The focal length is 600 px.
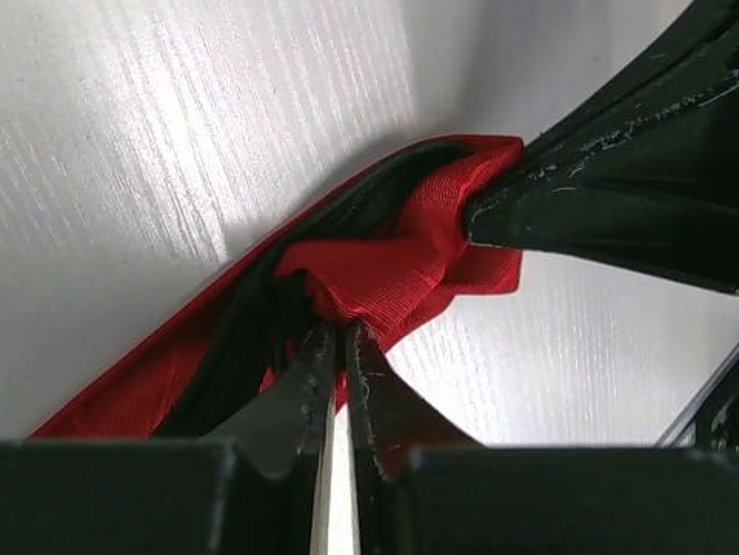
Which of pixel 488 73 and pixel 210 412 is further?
pixel 488 73

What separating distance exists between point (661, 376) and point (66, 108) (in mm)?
337

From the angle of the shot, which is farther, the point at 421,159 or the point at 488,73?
the point at 488,73

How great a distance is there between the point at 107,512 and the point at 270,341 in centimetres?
11.4

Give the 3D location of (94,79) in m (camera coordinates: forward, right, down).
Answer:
(0.116, -0.055, -0.039)

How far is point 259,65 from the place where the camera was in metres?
0.138

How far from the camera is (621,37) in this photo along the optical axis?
0.235 metres

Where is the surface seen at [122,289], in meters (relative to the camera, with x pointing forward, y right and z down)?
(0.130, -0.054, 0.002)

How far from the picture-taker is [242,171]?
142 mm

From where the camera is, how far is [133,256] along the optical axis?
5.10 inches

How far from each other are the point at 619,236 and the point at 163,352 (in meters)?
0.113

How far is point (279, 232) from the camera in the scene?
0.496ft

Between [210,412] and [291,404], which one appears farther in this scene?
[210,412]

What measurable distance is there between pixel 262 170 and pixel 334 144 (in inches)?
0.90

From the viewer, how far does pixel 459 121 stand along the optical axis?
0.187 m

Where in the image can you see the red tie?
(410, 255)

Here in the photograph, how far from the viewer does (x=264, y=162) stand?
14.5 cm

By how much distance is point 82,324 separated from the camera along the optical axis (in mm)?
126
